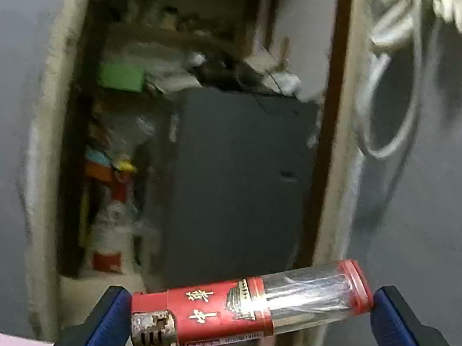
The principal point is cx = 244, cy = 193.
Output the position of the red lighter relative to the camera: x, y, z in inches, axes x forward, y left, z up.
(4.4, 0.0, -1.4)

